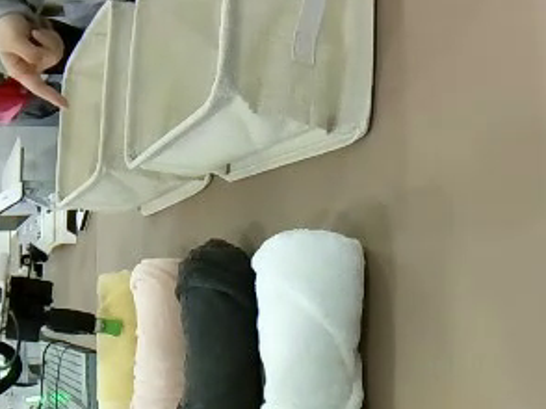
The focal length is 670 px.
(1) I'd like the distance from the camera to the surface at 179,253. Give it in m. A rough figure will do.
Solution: Looks like 0.89 m.
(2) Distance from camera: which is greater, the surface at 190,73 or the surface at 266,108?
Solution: It's the surface at 190,73.
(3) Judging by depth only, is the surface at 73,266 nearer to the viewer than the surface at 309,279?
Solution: nope
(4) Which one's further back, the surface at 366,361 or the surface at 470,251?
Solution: The surface at 366,361 is further.
